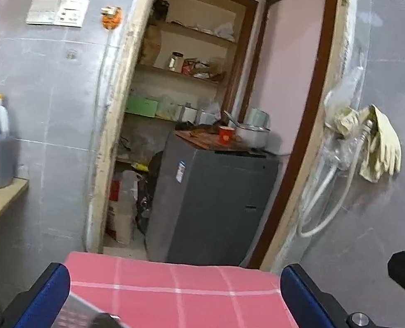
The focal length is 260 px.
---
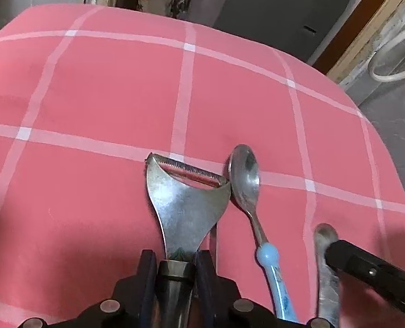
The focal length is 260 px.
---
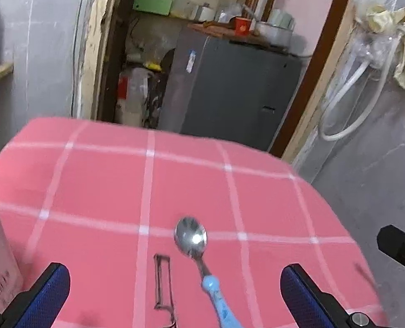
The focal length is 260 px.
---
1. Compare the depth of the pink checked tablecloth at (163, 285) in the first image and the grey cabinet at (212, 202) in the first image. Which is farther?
The grey cabinet, by depth.
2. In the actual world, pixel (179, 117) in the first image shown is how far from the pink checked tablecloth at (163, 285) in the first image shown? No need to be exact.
It's about 1.7 m.
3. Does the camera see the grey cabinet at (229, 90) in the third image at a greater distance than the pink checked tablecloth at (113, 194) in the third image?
yes
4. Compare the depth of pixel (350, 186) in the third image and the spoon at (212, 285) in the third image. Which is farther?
My answer is pixel (350, 186) in the third image.
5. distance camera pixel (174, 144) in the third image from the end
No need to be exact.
The depth is 1.4 m.
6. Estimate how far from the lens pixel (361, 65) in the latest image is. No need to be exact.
Approximately 0.6 m.
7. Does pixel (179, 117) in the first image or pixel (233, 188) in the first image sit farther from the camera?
Pixel (179, 117) in the first image is further.
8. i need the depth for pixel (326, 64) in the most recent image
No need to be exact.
Its depth is about 0.7 m.
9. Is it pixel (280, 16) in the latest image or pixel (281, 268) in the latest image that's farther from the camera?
I'd go with pixel (280, 16) in the latest image.
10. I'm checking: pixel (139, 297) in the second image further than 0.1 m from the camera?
no
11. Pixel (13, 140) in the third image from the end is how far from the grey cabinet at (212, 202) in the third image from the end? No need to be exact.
Best guess: 0.9 m.
